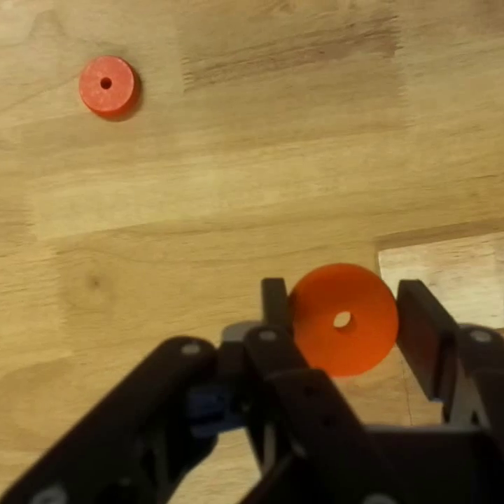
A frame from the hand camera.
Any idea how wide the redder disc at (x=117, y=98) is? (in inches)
1.5 in wide.

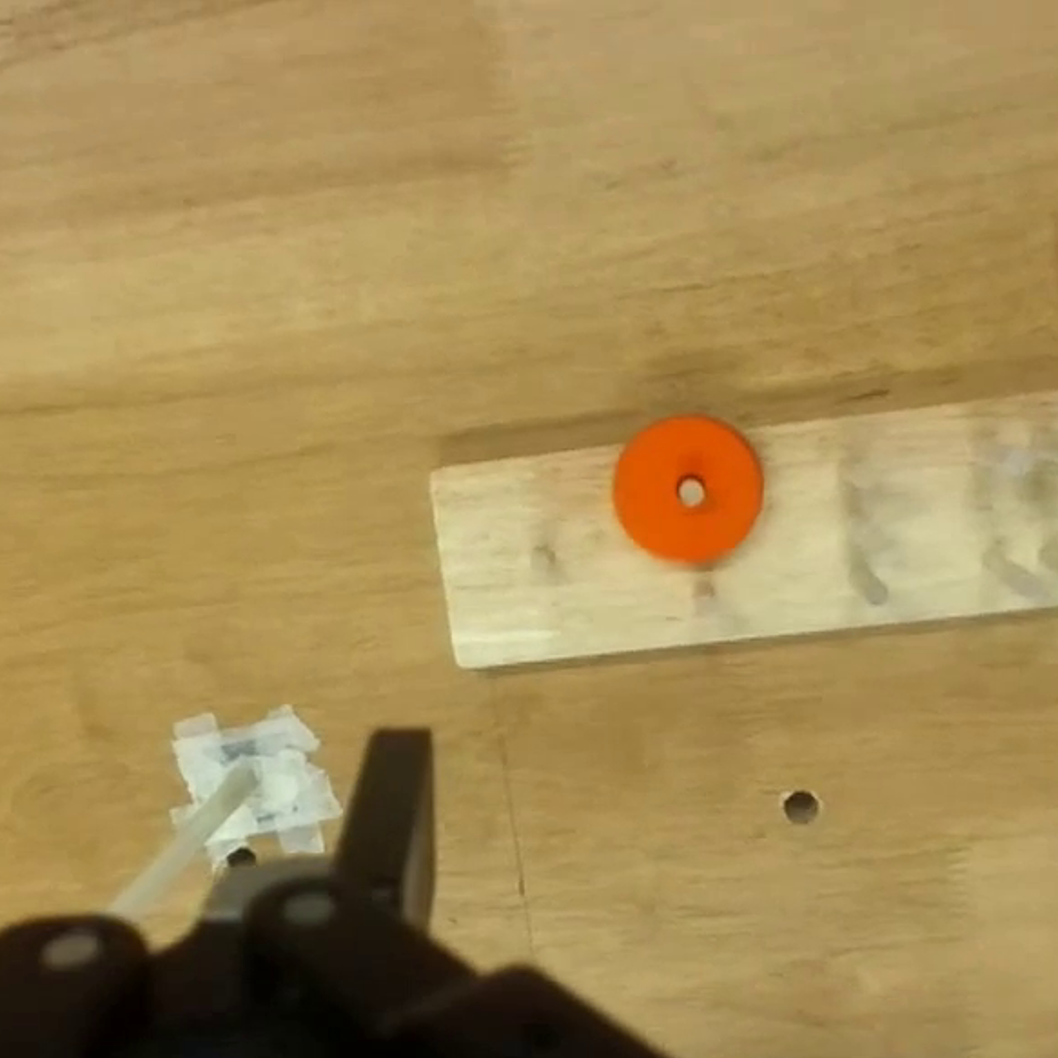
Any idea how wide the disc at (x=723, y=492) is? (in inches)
1.5 in wide.

